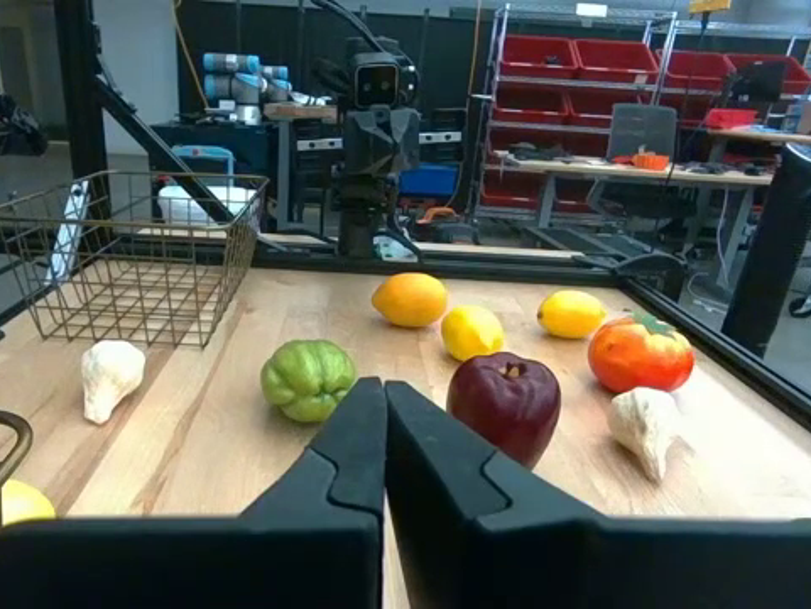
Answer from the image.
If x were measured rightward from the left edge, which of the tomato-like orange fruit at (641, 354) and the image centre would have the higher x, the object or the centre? the object
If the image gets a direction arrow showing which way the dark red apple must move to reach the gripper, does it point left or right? left
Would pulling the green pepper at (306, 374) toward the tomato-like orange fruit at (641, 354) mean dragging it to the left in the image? no
